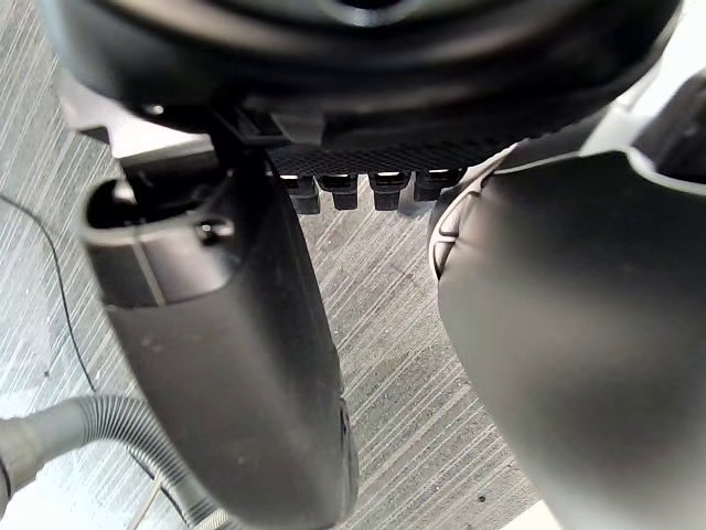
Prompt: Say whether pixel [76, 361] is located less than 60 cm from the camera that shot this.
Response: No.

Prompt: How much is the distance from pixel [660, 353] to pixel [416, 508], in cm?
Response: Approx. 72.6 cm.

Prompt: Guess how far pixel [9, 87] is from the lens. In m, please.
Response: Approx. 0.673 m.

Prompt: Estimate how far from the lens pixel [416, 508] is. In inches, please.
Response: Approx. 25.8 in.

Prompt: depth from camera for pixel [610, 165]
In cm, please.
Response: Approx. 13.3 cm.

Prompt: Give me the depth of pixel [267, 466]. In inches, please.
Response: Approx. 2.2 in.

